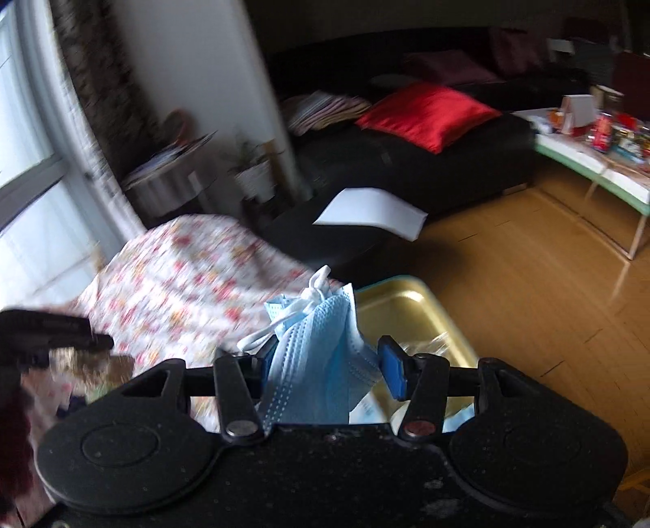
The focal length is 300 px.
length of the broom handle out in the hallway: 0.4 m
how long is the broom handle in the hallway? 0.4 m
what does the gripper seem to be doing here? picking up a face mask
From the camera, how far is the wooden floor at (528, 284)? The camera is 30.7 inches from the wooden floor at (528, 284).
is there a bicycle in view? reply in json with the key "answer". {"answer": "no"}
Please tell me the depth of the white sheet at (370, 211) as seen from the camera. That's 29.6 inches.
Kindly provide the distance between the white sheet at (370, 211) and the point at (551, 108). About 57.4 inches, straight-line.
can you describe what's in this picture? a black gripper holds a light blue face mask in a living room with a dark sofa, a wooden floor, a gold tray and a floral cloth.
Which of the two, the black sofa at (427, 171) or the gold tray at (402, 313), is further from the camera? The black sofa lies farther out.
